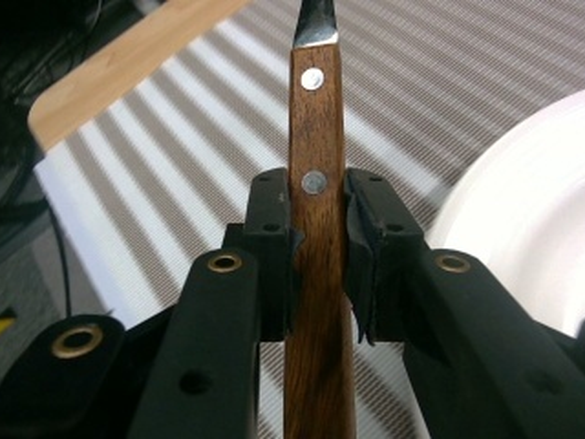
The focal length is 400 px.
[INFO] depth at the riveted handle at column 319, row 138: 105 mm
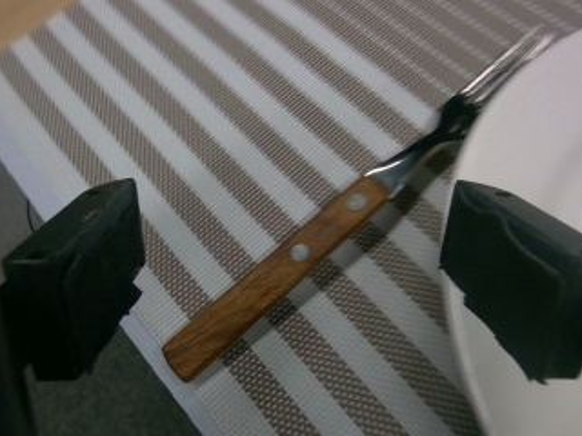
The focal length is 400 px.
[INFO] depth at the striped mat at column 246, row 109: 185 mm
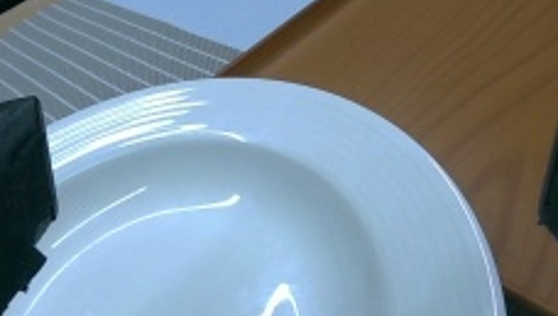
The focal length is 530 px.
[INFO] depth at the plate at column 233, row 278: 191 mm
